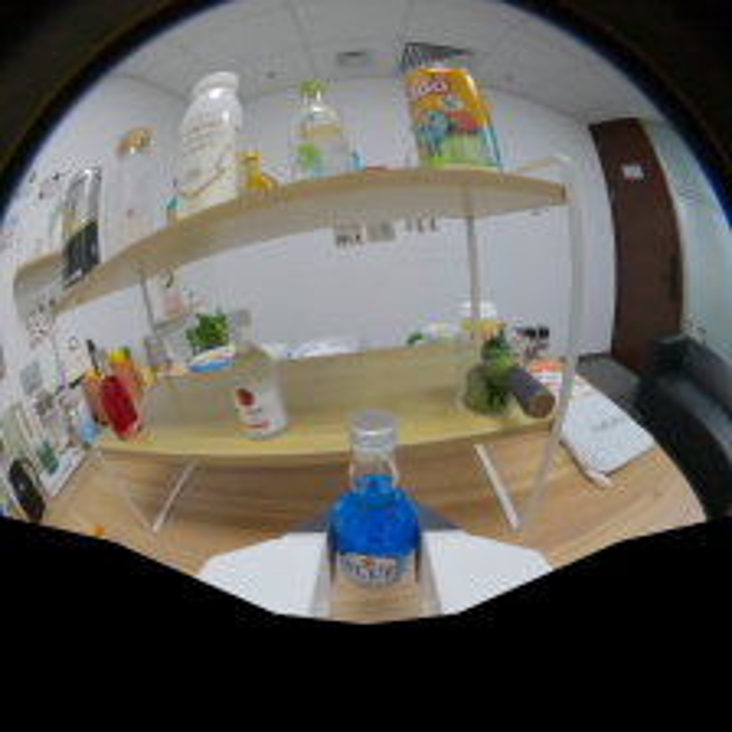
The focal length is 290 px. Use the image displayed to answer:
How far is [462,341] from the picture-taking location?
0.677ft

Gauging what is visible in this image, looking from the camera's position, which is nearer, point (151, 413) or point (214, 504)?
point (151, 413)

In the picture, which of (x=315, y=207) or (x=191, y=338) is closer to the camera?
(x=315, y=207)

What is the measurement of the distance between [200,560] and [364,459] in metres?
0.319

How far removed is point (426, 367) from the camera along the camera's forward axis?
0.987 feet

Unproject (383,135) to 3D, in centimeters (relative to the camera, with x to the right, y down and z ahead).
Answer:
(12.5, -163.5, 149.6)

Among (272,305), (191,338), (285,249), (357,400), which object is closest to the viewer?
(357,400)

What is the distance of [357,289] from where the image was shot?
194.4 centimetres

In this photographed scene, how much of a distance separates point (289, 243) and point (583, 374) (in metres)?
2.637

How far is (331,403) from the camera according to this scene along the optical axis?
253mm

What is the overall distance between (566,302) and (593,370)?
696mm

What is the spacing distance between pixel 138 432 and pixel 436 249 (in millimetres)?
1977

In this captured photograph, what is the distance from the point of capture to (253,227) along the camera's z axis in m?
0.187

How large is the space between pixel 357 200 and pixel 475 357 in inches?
5.29

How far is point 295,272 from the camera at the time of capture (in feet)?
6.192

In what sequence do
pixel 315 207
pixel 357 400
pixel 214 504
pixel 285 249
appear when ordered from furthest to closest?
pixel 285 249 → pixel 214 504 → pixel 357 400 → pixel 315 207

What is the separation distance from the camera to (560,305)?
1972 mm

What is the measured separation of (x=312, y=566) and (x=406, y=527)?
0.044 meters

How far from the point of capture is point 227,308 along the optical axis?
1972 mm

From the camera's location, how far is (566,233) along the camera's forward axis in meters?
1.725

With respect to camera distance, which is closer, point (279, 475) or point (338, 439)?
point (338, 439)

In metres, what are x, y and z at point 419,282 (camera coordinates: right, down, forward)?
(0.377, -0.601, 1.925)

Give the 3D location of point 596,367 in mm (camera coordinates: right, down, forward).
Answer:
(2194, -4, 2055)
